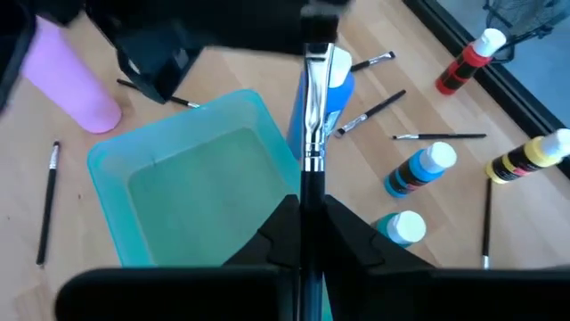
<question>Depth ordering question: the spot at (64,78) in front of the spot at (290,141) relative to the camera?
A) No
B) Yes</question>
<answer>B</answer>
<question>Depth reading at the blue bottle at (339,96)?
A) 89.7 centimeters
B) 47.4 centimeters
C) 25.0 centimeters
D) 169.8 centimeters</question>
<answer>C</answer>
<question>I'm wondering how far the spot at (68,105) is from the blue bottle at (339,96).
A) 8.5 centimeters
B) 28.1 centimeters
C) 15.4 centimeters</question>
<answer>B</answer>
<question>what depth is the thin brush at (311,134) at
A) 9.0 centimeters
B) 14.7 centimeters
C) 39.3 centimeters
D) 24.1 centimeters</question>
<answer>A</answer>
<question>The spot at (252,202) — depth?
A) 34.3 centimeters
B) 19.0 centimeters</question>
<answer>A</answer>
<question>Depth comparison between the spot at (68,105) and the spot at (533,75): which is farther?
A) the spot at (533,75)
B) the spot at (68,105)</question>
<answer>A</answer>
